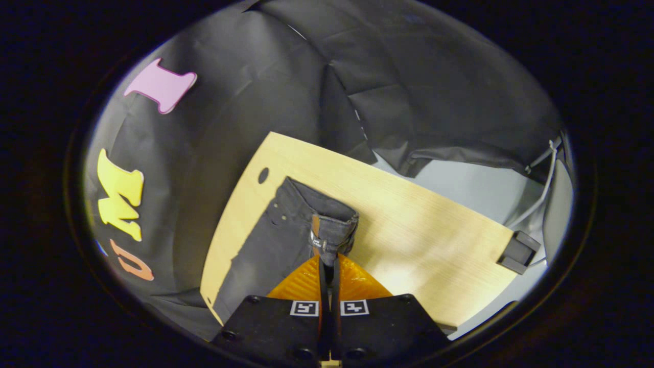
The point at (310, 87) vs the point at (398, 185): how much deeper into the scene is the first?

by 285 mm

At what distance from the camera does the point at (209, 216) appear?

About 514 mm.

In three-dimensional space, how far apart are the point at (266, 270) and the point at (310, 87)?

Close to 677 mm.

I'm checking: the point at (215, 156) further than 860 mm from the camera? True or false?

false

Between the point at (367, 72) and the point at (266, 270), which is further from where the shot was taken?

My answer is the point at (367, 72).

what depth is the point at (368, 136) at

Around 885 mm.

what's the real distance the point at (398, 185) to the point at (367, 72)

Estimated: 609 mm.

